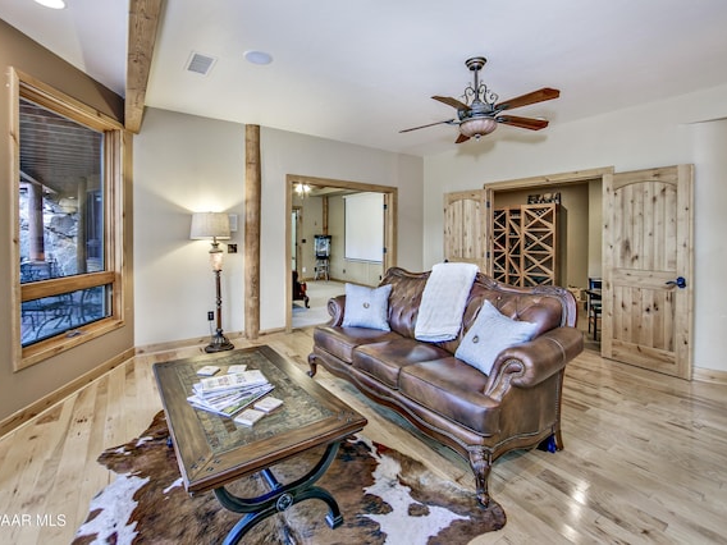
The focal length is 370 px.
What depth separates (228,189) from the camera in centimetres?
465

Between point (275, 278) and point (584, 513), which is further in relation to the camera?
point (275, 278)

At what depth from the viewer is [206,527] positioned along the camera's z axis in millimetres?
1682

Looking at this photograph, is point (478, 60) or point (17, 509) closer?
point (17, 509)

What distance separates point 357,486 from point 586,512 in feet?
3.72

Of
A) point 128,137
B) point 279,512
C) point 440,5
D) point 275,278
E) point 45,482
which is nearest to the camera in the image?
point 279,512

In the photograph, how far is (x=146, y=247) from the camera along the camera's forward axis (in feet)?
13.4

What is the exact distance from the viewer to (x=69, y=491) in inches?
74.8

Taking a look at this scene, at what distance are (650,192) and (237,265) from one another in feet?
15.6

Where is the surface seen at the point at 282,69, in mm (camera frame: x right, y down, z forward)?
(-712, -1766, 3228)

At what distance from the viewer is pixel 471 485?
2.06 meters

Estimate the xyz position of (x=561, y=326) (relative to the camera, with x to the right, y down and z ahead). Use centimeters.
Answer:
(126, 35, 244)

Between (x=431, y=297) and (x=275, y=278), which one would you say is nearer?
(x=431, y=297)

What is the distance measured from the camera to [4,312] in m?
2.48

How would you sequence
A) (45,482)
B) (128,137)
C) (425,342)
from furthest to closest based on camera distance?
(128,137) > (425,342) > (45,482)

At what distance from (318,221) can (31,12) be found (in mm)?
9227

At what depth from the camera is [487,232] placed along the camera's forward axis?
5627 mm

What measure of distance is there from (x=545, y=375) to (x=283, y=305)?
3.80 meters

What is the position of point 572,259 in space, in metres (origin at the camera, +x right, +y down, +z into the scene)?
(3.87, -0.25, 7.08)

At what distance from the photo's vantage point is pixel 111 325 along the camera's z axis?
3.67 m

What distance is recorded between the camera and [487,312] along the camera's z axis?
2610 millimetres

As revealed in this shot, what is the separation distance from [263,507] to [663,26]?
3.83 metres

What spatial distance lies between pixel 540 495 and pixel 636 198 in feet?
11.5
